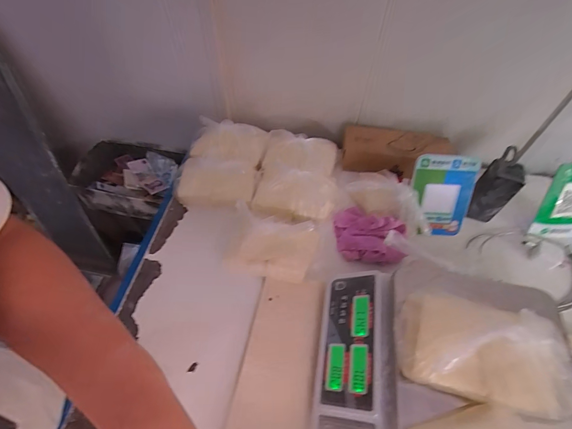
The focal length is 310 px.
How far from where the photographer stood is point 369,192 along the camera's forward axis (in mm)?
624

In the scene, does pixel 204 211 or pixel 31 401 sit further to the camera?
pixel 204 211

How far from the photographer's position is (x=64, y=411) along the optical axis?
0.458 metres

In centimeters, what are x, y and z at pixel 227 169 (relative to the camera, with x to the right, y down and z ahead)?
(-11.1, -8.5, 59.1)

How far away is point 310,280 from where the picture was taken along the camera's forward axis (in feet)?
1.804

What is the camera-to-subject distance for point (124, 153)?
100.6cm

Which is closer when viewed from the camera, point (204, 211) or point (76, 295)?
point (76, 295)

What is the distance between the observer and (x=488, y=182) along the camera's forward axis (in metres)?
0.592

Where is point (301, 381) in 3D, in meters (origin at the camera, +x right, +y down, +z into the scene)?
(0.024, 0.251, 0.472)

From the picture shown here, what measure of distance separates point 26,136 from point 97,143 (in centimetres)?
19.6

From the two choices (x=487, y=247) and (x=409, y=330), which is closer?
(x=409, y=330)

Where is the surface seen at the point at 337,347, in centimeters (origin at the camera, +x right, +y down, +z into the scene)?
(7.5, 19.2, 45.6)

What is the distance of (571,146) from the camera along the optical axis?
2.444 feet

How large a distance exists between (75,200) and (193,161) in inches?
30.67

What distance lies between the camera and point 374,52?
694 millimetres

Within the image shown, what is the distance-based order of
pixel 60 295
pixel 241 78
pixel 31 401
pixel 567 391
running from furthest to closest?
pixel 241 78 → pixel 31 401 → pixel 567 391 → pixel 60 295

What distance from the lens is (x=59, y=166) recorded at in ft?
3.297

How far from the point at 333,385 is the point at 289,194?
330 mm

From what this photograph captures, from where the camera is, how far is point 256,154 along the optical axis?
0.678 meters

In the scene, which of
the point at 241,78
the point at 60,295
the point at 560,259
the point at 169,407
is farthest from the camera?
the point at 241,78

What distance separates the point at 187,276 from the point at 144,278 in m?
0.082

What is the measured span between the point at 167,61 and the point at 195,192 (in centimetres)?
46.8

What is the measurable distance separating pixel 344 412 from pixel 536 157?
769 mm
